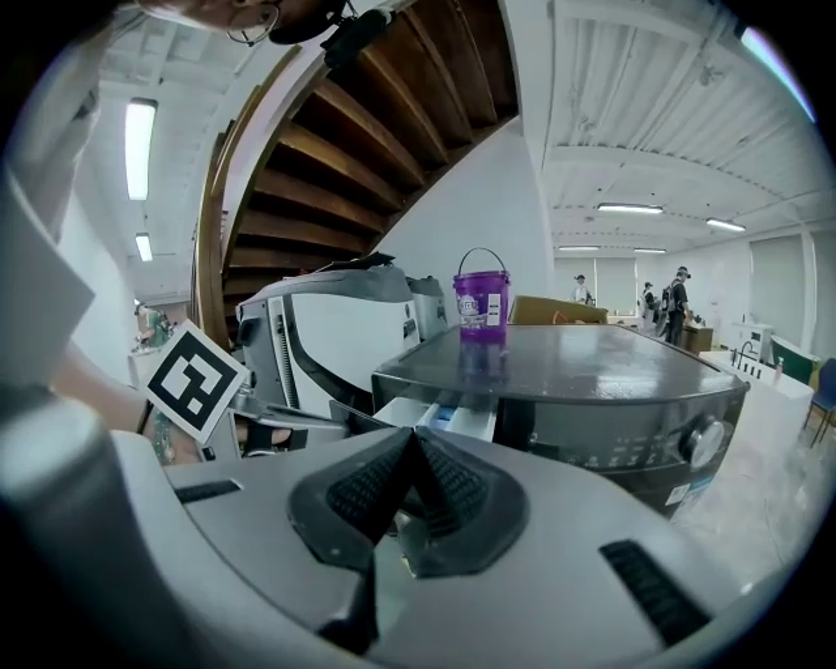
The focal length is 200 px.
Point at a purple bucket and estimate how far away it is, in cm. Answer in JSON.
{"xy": [480, 292], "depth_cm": 49.6}
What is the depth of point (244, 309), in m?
0.591
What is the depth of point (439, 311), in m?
1.381
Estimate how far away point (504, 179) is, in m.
1.310
